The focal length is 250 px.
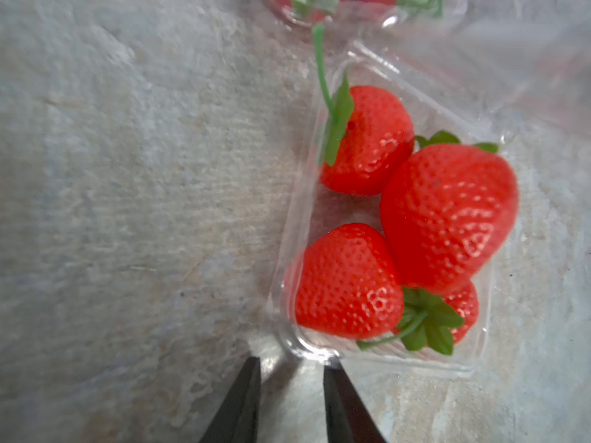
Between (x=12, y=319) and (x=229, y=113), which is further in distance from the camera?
(x=229, y=113)

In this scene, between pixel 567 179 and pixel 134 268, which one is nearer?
pixel 134 268

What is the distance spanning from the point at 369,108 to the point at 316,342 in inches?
3.69

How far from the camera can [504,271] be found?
0.571ft

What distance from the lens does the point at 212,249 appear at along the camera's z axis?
9.5cm

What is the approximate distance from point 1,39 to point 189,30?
0.057m

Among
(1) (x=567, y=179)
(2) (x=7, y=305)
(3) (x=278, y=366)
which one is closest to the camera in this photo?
(2) (x=7, y=305)

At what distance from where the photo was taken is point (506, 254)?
0.176 metres

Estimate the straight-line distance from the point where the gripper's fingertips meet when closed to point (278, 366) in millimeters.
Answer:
11

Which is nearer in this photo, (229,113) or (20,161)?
(20,161)

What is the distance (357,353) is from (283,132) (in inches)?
4.08

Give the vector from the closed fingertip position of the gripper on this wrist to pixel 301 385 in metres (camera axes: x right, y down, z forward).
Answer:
(0.004, 0.014, 0.011)

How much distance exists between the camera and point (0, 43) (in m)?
0.075

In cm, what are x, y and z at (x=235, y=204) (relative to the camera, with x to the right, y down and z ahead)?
(-2.5, -0.6, 10.0)

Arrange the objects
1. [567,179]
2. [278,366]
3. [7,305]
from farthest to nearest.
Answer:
[567,179] > [278,366] > [7,305]

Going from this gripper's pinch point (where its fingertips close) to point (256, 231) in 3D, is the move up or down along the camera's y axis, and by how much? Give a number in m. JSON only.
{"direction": "up", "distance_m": 0.048}

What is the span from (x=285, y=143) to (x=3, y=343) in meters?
0.112

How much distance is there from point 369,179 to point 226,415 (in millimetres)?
84

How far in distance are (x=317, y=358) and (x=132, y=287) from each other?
0.260 feet

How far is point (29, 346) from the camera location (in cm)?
7.2

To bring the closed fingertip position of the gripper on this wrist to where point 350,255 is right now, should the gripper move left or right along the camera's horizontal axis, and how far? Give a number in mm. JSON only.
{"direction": "right", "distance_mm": 20}

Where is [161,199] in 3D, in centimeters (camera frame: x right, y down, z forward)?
(-4.9, -0.7, 9.0)

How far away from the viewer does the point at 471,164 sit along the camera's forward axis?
79 millimetres

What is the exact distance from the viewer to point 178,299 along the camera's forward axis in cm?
8.9

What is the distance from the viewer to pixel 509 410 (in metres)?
0.164

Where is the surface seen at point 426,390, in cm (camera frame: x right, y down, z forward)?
(7.2, 8.7, 13.5)

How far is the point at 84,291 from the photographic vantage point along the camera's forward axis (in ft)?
0.257
